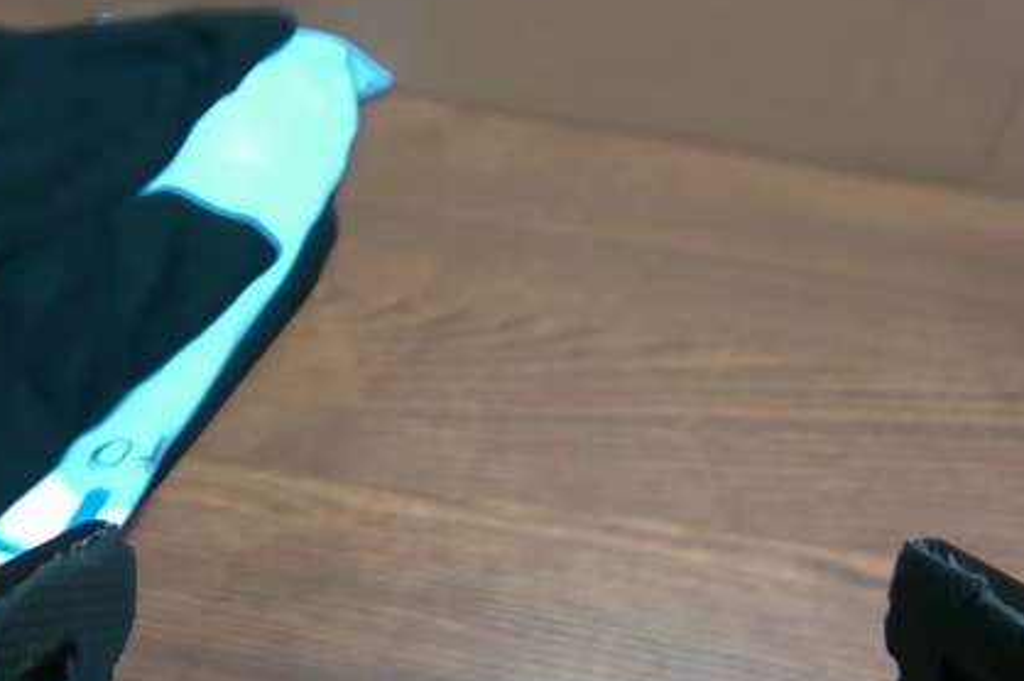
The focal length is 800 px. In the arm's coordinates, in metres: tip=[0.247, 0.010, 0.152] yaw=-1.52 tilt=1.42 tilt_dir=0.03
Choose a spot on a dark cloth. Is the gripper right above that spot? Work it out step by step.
Dark cloth: pixel (33, 341)
Where the gripper would land: below the image
Error right in the image ≈ -0.156 m
Error up in the image ≈ 0.163 m
Image right, in the arm's axes = (cos(yaw), sin(yaw)) = (cos(-1.52), sin(-1.52)) = (0.051, -0.999)
Image up, in the arm's axes = (-sin(yaw), cos(yaw)) = (0.999, 0.051)
Move = error right * image right + error up * image up = -0.156 * (0.051, -0.999) + 0.163 * (0.999, 0.051) = (0.155, 0.164) m
Goal = tip + move = (0.247, 0.010) + (0.155, 0.164) = (0.402, 0.174) m
Distance to move = sqrt(0.155^2 + 0.164^2) = 0.226 m
Lined up (within 0.02 m)? 0.226 >= 0.02, so no
